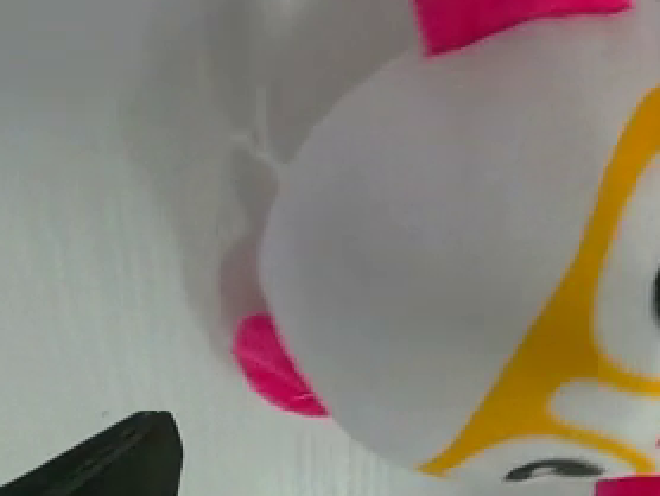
**Estimate the distance between the camera and the spot at pixel [210, 397]. [cm] Tell me briefly.**
24.9cm or so.

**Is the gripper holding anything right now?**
No, the one dark finger in view isn't touching anything that can be seen.

**Would the point seen at [549, 293] be more than 40cm from the camera in this shot? (Y/N)**
N

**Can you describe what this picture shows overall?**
A rounded, pale soft-looking toy with yellow-orange markings and bright pink parts lies on a light surface. It runs off the right side of the picture, and its printed eyes are only partly in view. A dark pointed shape, likely a gripper finger, reaches in at the lower left.

**What is the depth value of the spot at pixel [497, 167]? [cm] Tell me briefly.**
Roughly 15.6cm from the viewpoint.

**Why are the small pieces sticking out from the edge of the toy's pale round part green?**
They aren't green; they are bright pink.

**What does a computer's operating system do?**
It manages the computer's hardware and lets other programs run on it.

